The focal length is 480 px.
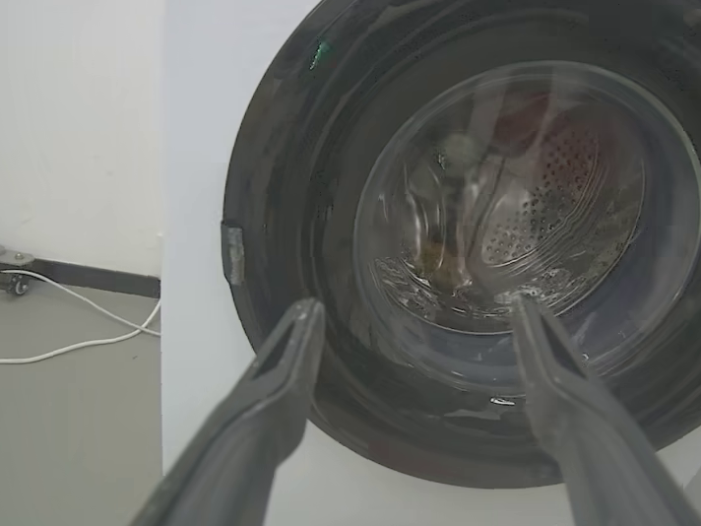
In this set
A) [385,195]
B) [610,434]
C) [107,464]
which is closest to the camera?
[610,434]

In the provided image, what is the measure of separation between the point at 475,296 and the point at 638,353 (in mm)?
167

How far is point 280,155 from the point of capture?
35.0 cm

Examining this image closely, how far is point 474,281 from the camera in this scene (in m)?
0.480

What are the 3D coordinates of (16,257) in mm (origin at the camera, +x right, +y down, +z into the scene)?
(-728, -11, 1169)

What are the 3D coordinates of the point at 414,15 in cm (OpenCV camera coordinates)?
(4.2, -16.4, 32.1)

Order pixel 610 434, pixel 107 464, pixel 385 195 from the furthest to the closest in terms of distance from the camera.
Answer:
1. pixel 107 464
2. pixel 385 195
3. pixel 610 434

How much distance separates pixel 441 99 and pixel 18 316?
3.462 feet

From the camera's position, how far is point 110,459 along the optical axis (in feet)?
2.537

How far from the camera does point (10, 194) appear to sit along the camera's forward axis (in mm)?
1122

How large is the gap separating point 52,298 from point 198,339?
2.761ft

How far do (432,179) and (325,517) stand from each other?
0.426 metres

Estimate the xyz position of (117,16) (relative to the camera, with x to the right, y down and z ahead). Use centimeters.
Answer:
(-41.2, -44.2, 94.0)

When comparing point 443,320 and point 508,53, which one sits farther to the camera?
point 443,320

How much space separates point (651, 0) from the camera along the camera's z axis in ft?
1.000

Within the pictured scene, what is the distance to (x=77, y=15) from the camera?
0.946 meters

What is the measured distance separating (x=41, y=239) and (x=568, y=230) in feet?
3.756

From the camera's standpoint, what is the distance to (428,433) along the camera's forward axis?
1.536 ft

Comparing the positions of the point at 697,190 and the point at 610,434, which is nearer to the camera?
the point at 610,434

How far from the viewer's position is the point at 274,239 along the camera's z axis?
38.3cm

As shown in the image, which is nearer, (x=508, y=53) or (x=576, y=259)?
(x=508, y=53)

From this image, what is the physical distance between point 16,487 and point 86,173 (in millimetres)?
626

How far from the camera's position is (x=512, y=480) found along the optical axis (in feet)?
1.548
